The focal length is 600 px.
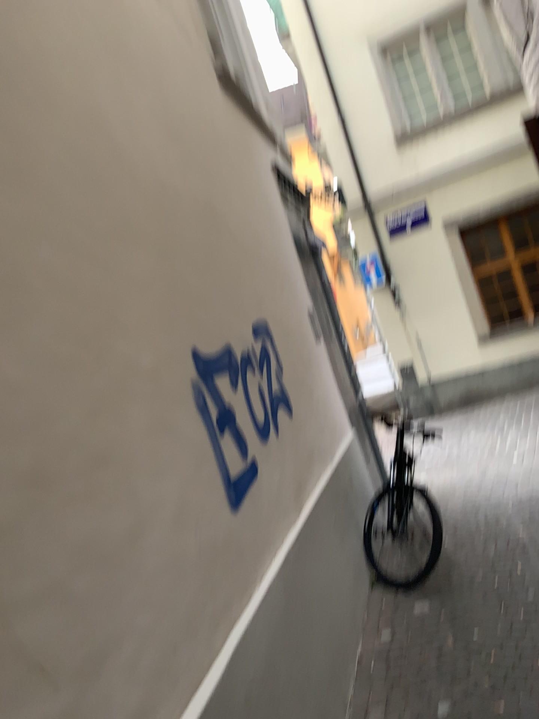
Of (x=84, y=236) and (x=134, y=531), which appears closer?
(x=134, y=531)

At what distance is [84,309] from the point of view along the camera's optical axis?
5.09 feet

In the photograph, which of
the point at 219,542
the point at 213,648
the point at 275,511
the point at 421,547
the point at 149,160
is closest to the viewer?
the point at 213,648

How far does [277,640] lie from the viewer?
2057mm

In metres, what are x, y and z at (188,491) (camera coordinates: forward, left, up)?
(1.81, 0.25, -0.40)

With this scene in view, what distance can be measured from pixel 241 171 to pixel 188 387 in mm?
2399

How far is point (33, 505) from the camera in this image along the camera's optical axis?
1.15 metres

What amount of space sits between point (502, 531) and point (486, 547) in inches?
12.5

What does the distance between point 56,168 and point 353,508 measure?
320 cm

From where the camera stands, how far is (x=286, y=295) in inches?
167

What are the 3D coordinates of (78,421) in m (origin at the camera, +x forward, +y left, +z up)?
(1.38, 0.44, -0.15)

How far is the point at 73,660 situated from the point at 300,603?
1449 millimetres

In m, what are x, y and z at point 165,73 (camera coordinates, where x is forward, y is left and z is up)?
(2.95, 0.51, 1.40)

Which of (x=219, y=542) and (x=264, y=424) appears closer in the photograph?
(x=219, y=542)

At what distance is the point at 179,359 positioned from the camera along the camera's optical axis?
2.07 meters

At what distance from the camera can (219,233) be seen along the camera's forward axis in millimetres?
3084

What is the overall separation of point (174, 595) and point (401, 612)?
2.20m

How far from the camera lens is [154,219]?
87.4 inches

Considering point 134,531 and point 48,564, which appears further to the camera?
point 134,531

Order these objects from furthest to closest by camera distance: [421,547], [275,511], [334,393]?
[334,393] → [421,547] → [275,511]

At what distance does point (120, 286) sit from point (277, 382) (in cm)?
172

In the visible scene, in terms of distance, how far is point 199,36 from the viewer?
13.5ft

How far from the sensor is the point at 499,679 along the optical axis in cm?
253
